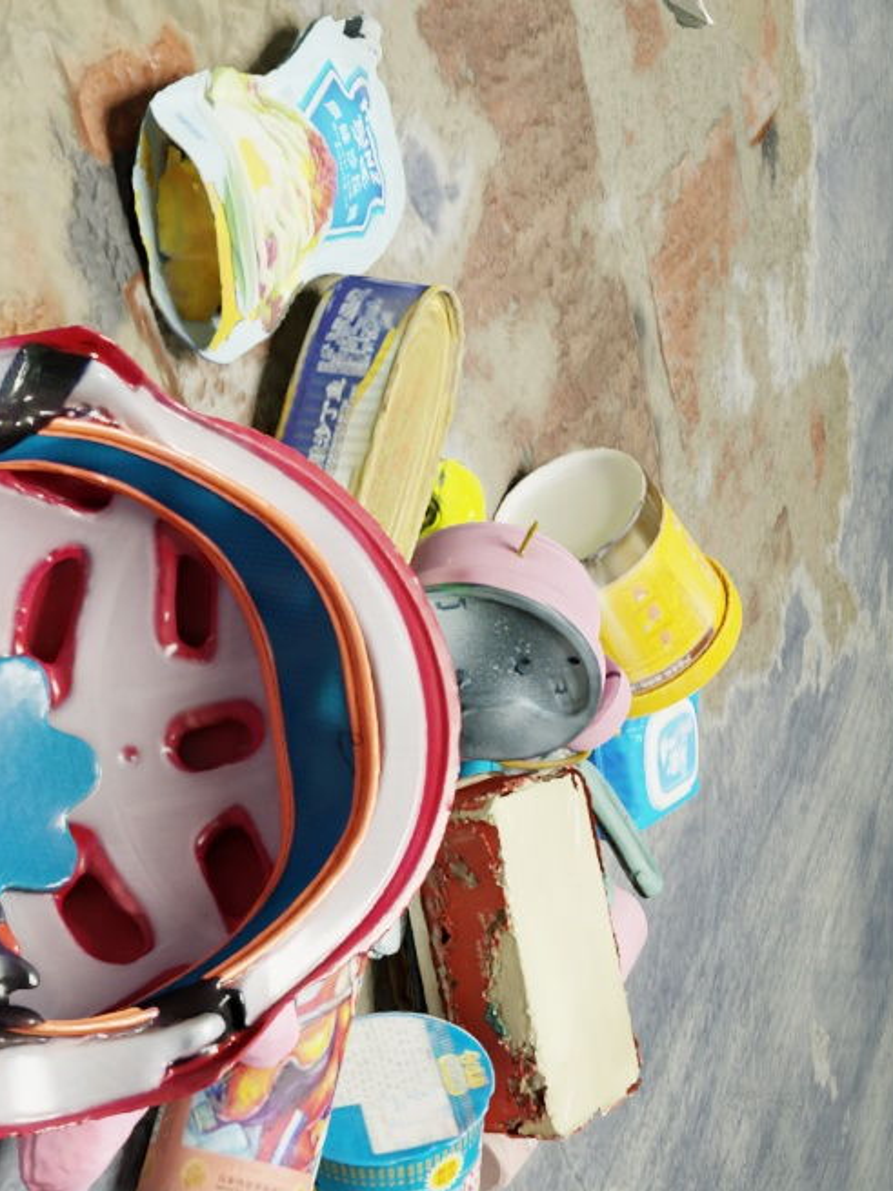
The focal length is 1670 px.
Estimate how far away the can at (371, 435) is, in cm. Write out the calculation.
Edges: (450, 290), (390, 539)
Real size ≈ 11.1 cm
Size in the image = sqrt((450 - 390)^2 + (539 - 290)^2) = 256 px
Depth = focal length * real size / size in the image = 1670 * 11.1 / 256 = 72.4 cm
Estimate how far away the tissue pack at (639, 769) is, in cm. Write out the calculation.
Edges: (597, 766), (698, 696)
Real size ≈ 7.9 cm
Size in the image = sqrt((698 - 597)^2 + (766 - 696)^2) = 123 px
Depth = focal length * real size / size in the image = 1670 * 7.9 / 123 = 107.3 cm
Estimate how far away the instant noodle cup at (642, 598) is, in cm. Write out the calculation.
Edges: (550, 460), (707, 683)
Real size ≈ 15.2 cm
Size in the image = sqrt((707 - 550)^2 + (683 - 460)^2) = 273 px
Depth = focal length * real size / size in the image = 1670 * 15.2 / 273 = 93.0 cm
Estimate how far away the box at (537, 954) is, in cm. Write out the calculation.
Edges: (483, 779), (565, 1137)
Real size ≈ 17.6 cm
Size in the image = sqrt((565 - 483)^2 + (1137 - 779)^2) = 367 px
Depth = focal length * real size / size in the image = 1670 * 17.6 / 367 = 80.1 cm
